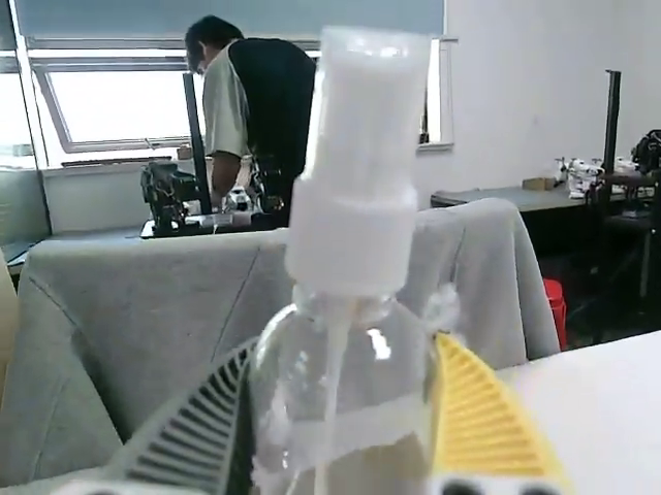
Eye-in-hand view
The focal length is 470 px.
The distance between the lens and the surface at (31, 357) is 41.4 cm.
The vector from the surface at (207, 288) to the surface at (31, 357) has a length of 16.4 cm.
The distance between the lens and the surface at (207, 288) is 42.7 cm.
